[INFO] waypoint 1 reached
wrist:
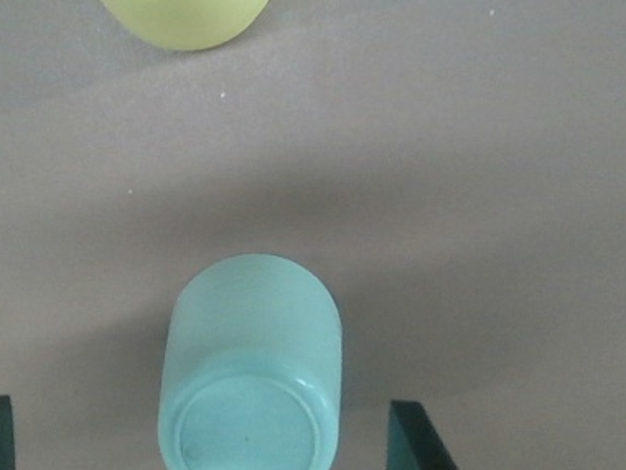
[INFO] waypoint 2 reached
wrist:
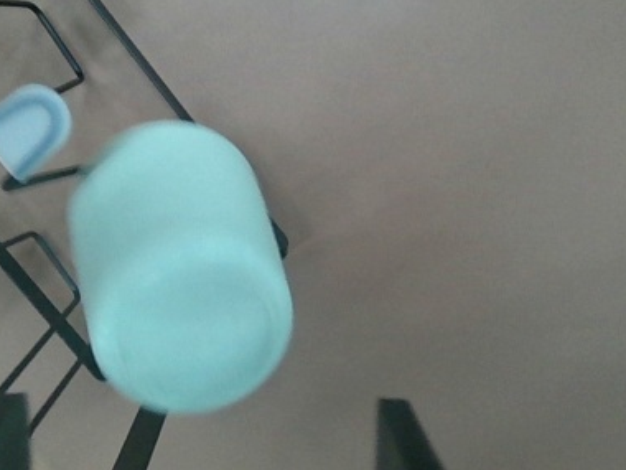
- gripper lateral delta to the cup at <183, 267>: 0.8cm to the left
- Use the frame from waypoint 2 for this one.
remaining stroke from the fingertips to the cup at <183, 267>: 2.3cm
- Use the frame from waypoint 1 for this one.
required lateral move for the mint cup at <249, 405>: right
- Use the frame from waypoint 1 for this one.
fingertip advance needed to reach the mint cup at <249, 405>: 2.5cm
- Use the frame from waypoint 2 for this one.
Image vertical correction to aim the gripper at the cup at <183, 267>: up
